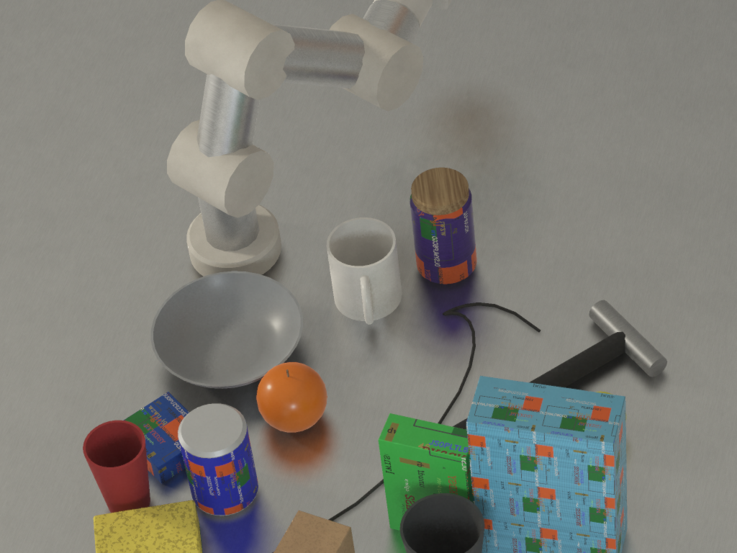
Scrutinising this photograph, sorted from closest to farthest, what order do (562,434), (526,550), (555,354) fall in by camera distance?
1. (562,434)
2. (526,550)
3. (555,354)

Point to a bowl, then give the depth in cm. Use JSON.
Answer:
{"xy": [227, 329], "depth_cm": 279.6}

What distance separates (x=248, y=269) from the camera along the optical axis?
283.2cm

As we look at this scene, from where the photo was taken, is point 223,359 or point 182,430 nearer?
point 182,430

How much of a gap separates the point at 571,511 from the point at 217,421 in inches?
15.46

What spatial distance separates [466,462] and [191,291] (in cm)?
49.5

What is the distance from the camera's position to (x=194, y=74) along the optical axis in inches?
122.25

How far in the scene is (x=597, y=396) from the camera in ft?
7.873

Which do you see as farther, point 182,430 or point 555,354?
point 555,354

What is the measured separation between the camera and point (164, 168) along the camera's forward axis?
2.993m

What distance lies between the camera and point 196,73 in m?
3.107

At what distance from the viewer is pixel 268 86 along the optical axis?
106.35 inches

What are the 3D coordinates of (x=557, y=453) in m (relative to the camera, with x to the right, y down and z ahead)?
(0.188, 0.176, 2.391)

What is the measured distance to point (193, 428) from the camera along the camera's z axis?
2.561m

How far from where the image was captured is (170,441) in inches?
104.59

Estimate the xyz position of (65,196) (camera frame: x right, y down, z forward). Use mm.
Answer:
(-374, -98, 2973)

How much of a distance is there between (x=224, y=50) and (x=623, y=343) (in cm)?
55.4

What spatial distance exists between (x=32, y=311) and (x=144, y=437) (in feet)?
1.130
